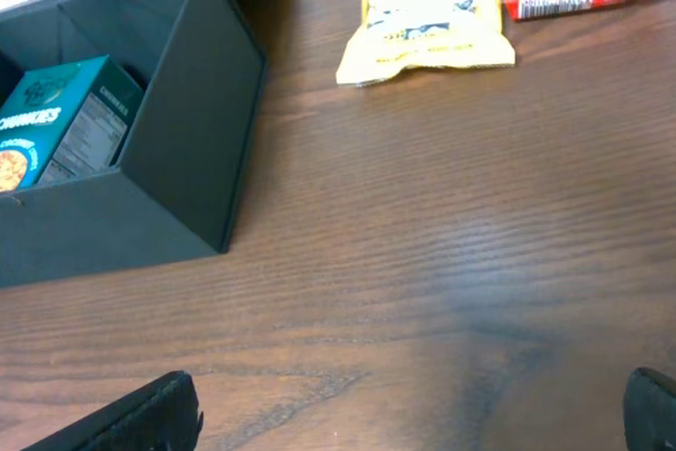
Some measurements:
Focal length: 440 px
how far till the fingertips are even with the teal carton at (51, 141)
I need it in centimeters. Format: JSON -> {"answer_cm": 21.0}
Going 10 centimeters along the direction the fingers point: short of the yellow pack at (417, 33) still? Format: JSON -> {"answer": true}
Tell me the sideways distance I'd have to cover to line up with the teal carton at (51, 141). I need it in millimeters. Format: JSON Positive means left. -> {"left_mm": 229}
